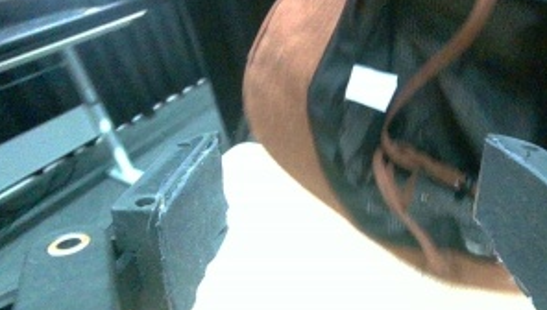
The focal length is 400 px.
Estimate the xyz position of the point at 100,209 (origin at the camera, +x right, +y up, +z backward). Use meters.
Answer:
(-0.714, -0.227, -1.757)

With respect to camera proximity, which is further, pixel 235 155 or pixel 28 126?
pixel 28 126

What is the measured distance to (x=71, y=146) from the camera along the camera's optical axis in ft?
5.742

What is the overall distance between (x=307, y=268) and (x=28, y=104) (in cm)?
183.5

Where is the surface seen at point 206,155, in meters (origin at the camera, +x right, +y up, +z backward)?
(-0.015, 0.000, -0.094)

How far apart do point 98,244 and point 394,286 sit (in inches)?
15.53

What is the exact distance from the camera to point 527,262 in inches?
3.18

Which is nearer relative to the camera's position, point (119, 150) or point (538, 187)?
point (538, 187)

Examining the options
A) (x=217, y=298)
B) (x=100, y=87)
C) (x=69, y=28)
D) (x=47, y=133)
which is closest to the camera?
(x=217, y=298)

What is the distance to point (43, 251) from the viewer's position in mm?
69

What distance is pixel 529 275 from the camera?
0.081m

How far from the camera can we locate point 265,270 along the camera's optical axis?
1.553 ft

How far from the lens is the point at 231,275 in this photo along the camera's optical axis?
1.570 feet

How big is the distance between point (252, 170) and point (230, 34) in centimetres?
99.1

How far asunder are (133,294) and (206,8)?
4.949 ft

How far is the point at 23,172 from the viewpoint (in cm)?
163.5

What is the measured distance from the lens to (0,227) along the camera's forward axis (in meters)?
1.788

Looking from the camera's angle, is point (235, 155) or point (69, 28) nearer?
point (235, 155)

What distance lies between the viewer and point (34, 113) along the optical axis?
1906 mm

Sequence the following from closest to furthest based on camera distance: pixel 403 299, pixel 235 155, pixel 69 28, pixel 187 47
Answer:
1. pixel 403 299
2. pixel 235 155
3. pixel 69 28
4. pixel 187 47

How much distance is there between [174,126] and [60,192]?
653 mm

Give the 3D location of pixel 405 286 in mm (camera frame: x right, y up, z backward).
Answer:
(138, -137, -407)

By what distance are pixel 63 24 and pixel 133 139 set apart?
47.46 inches
